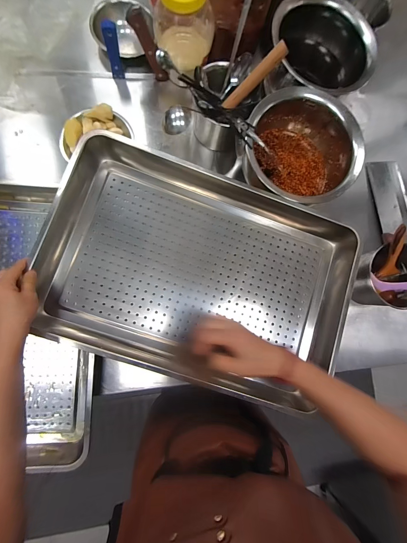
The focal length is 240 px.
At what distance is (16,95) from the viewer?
0.604 m

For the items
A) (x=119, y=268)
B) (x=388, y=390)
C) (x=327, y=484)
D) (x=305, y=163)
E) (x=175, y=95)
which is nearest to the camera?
(x=119, y=268)

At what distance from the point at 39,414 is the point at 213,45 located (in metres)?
0.923

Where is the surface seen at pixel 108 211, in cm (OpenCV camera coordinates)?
(-19.6, -12.2, 48.6)

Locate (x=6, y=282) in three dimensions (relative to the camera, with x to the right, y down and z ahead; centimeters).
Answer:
(-30.3, 1.8, 35.6)

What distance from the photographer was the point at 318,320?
499mm

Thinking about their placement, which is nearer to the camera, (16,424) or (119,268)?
(16,424)

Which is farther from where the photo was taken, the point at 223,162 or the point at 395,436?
the point at 223,162

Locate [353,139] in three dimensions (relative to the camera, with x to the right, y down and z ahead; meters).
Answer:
(0.315, -0.276, 0.514)

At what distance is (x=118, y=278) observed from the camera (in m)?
0.473

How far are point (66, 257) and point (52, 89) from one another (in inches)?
19.84

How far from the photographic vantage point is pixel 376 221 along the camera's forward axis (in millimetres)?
672

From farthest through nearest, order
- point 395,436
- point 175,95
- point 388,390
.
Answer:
point 388,390 → point 175,95 → point 395,436

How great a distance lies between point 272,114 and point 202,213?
30.0 centimetres

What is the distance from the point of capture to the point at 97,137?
456mm

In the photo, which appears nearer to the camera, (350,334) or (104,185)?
(104,185)

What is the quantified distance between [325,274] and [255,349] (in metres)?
0.292

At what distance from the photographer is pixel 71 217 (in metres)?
0.459

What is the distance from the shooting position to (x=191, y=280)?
491mm

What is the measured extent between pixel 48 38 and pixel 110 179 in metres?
0.443

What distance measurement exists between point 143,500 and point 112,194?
509 millimetres

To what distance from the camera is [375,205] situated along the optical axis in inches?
26.68

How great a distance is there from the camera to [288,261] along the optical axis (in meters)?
0.517
